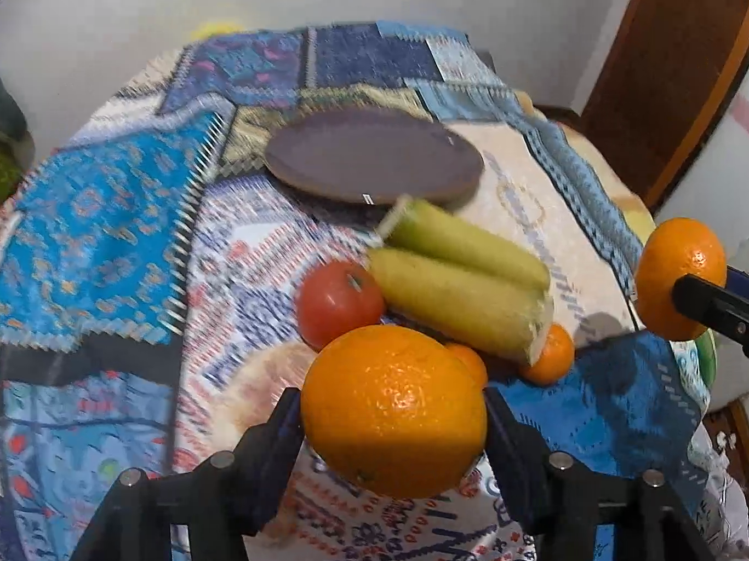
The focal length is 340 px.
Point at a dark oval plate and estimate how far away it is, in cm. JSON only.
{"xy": [373, 160], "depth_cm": 28.6}
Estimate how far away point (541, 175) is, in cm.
31.5
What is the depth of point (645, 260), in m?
0.134
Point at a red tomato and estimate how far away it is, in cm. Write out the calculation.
Position in the image: (341, 305)
Edge pixels: (296, 318), (375, 281)
Apparent span = sqrt((375 - 296)**2 + (318 - 281)**2) = 87 px
Physical span ~ 4.4 cm
Depth = focal length * physical span / apparent span = 340 * 4.4 / 87 = 17.2 cm
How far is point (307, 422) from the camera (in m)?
0.093
